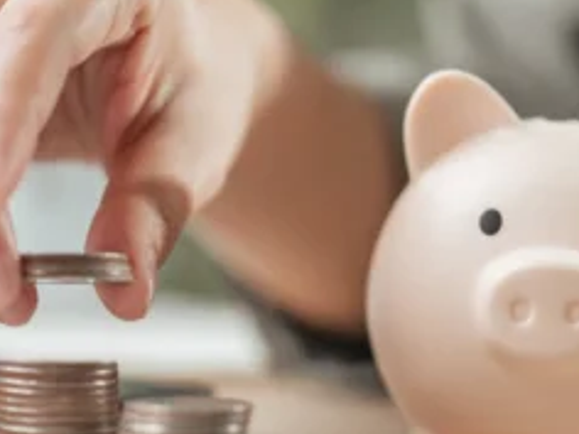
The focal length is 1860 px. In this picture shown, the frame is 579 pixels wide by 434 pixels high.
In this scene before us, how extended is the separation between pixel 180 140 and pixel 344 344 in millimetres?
267

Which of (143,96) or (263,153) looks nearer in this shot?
(143,96)

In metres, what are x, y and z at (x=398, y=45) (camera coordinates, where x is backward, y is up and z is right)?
(-1.85, 0.17, 0.11)

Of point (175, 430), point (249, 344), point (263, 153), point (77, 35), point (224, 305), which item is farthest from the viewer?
point (224, 305)

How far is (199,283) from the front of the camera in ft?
6.12

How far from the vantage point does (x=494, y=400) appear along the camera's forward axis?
511 mm

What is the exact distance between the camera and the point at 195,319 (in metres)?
1.41

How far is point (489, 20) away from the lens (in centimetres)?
107

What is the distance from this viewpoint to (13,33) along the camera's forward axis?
0.54 meters

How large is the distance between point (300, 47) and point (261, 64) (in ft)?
0.21

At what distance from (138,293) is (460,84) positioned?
113 mm

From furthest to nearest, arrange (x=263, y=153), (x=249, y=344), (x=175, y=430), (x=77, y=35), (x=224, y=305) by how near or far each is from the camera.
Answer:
(x=224, y=305) > (x=249, y=344) > (x=263, y=153) > (x=77, y=35) > (x=175, y=430)

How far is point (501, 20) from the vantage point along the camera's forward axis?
1066 mm

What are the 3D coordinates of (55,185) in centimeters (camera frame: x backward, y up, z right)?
(-160, 3, -20)

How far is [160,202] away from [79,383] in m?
0.13

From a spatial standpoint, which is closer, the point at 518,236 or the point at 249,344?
the point at 518,236

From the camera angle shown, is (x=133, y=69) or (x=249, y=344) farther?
(x=249, y=344)

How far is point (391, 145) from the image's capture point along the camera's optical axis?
0.91 metres

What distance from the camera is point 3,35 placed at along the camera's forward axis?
1.77 ft

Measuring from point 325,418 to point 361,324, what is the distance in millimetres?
160

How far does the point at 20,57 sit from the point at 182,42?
11 centimetres

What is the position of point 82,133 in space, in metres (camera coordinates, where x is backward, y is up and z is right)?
(-0.66, 0.03, -0.07)

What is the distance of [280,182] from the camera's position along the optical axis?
862 millimetres
